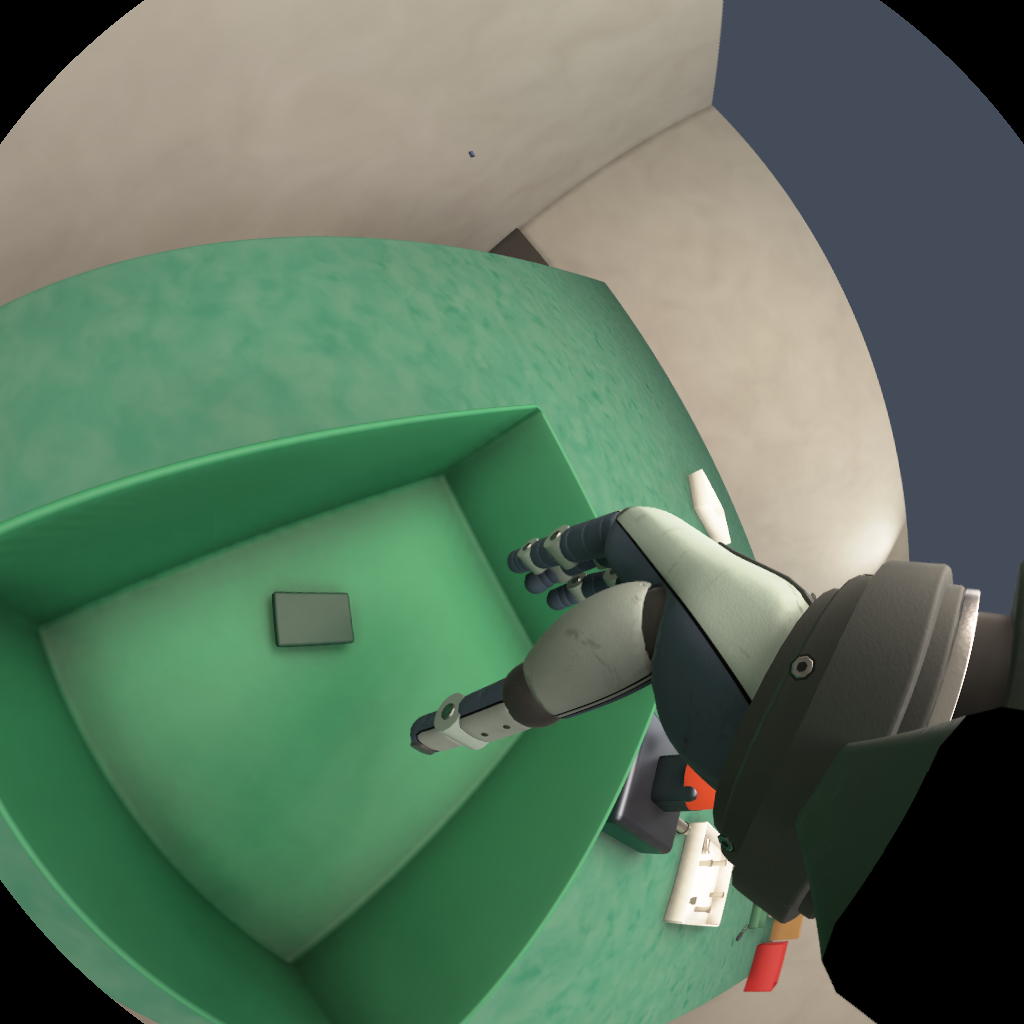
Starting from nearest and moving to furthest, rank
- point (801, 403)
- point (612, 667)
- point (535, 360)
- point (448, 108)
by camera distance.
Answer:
point (612, 667) → point (535, 360) → point (448, 108) → point (801, 403)

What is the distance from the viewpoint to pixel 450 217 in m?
1.605

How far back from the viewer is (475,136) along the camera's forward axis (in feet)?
3.349

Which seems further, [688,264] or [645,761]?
[688,264]

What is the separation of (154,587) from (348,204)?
1607mm

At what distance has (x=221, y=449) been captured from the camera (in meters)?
0.196

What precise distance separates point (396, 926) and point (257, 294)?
1.547ft

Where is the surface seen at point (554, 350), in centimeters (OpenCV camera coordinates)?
(8.4, -32.0, 70.3)

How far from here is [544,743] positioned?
0.851 ft

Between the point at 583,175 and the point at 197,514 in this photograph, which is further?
the point at 583,175

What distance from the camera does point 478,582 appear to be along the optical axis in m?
0.324

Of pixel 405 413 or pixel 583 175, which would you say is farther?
pixel 583 175

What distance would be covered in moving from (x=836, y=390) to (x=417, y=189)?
2.834m

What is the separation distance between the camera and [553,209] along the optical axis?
80.84 inches

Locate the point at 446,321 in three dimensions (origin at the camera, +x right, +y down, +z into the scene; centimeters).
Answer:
(-8.6, -25.0, 45.2)

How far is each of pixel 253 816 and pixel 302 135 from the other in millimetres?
1423

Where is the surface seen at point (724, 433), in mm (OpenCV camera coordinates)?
(1545, -571, 2428)

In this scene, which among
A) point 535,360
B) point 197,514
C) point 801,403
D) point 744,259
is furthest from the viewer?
point 801,403

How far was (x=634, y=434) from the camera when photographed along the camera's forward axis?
891mm

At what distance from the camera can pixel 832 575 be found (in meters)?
2.515

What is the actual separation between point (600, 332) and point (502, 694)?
1227 mm

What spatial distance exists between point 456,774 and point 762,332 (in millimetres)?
2805

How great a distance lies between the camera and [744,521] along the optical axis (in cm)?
268.1
